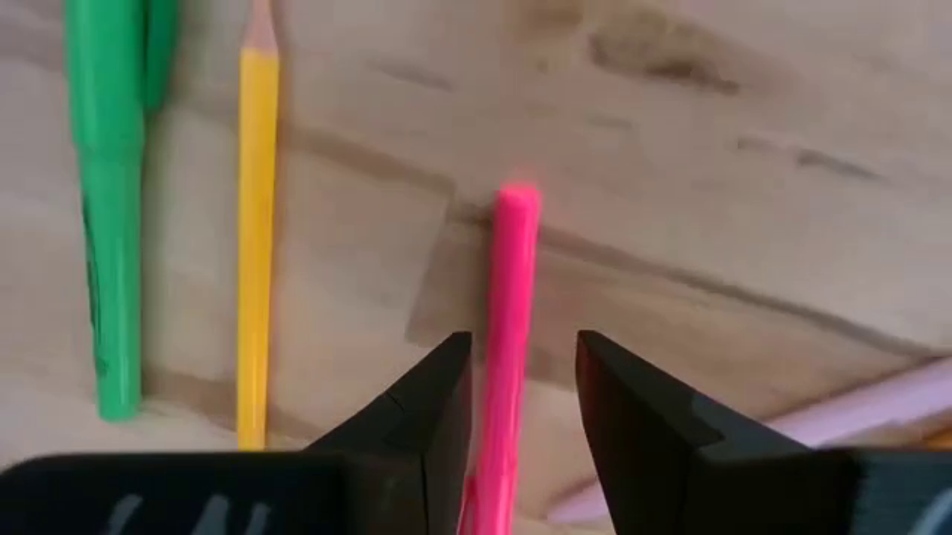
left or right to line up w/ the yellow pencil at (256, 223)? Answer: left
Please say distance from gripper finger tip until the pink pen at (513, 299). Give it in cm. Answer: 1.3 centimetres
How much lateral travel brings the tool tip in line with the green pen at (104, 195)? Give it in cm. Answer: left by 8.8 centimetres
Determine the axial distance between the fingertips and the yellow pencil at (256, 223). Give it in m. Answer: 0.006 metres
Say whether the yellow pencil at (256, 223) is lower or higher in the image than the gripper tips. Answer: higher
